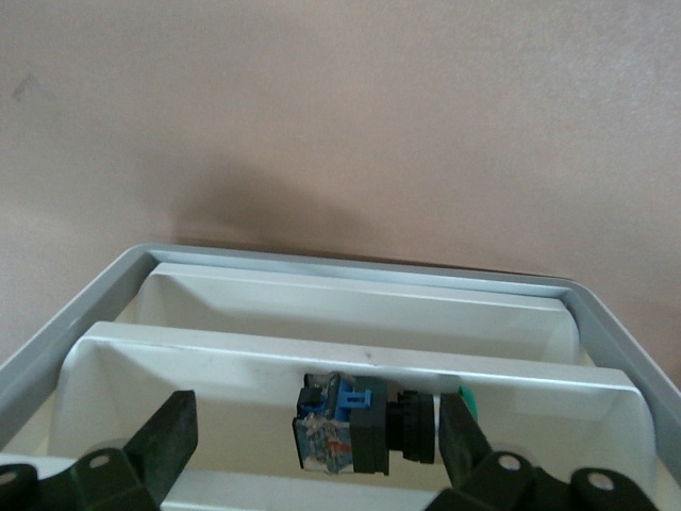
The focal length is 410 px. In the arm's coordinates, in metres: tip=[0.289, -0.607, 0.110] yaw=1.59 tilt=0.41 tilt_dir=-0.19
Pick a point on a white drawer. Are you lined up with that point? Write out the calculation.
White drawer: pixel (351, 357)
Spot straight below the gripper: (317, 416)
Gap right in the picture ≈ 0.011 m
Gap up in the picture ≈ 0.007 m
Picture right, in the arm's axes = (cos(yaw), sin(yaw)) = (cos(1.59), sin(1.59)) = (-0.019, 1.000)
Picture up, in the arm's axes = (-sin(yaw), cos(yaw)) = (-1.000, -0.019)
Move = gap right × picture right + gap up × picture up = 0.011 × (-0.019, 1.000) + 0.007 × (-1.000, -0.019) = (-0.007, 0.011) m
New position = tip + move = (0.289, -0.607) + (-0.007, 0.011) = (0.282, -0.596) m
Distance to move = √((-0.007)² + 0.011²) = 0.013 m
Lined up (within 0.02 m)? 0.013 < 0.02, so yes
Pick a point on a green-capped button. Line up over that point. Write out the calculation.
Green-capped button: pixel (363, 419)
Spot straight below the gripper: (317, 416)
Gap right in the picture ≈ 0.018 m
Gap up in the picture ≈ -0.006 m
Picture right, in the arm's axes = (cos(yaw), sin(yaw)) = (cos(1.59), sin(1.59)) = (-0.019, 1.000)
Picture up, in the arm's axes = (-sin(yaw), cos(yaw)) = (-1.000, -0.019)
Move = gap right × picture right + gap up × picture up = 0.018 × (-0.019, 1.000) + (-0.006) × (-1.000, -0.019) = (0.006, 0.018) m
New position = tip + move = (0.289, -0.607) + (0.006, 0.018) = (0.295, -0.589) m
Distance to move = √(0.006² + 0.018²) = 0.019 m
Lined up to begin with (within 0.02 m)? 0.019 < 0.02, so yes
